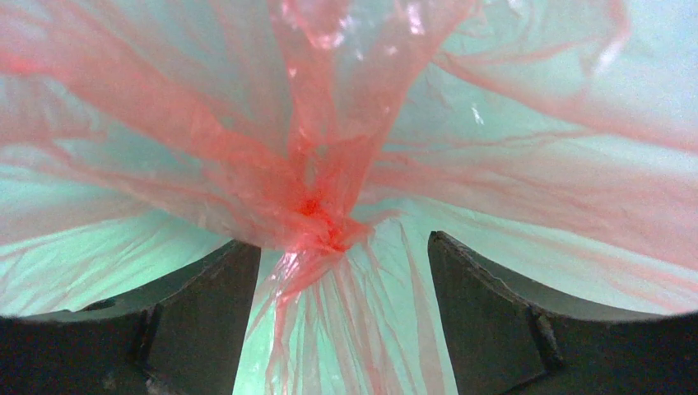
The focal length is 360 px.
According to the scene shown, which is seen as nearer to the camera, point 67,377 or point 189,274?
point 67,377

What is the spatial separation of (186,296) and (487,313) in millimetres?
73

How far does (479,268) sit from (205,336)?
7.6 cm

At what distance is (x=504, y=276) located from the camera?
94 mm

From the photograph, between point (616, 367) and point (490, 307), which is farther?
point (490, 307)

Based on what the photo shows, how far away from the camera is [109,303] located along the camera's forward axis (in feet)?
0.254

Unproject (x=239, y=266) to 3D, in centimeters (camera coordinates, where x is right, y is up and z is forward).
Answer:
(-3.6, -2.3, 11.9)

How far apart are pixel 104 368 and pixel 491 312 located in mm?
79

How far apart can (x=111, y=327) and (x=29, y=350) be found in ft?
0.037

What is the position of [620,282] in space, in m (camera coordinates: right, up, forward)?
(0.128, -0.040, 0.166)

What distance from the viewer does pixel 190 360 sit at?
3.27 inches

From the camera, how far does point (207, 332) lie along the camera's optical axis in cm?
9.3

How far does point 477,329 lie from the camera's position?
0.308ft

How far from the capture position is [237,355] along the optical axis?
0.119 meters

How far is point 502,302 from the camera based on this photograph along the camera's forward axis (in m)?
0.079

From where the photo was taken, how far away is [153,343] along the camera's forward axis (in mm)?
67

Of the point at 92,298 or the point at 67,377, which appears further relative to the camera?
the point at 92,298
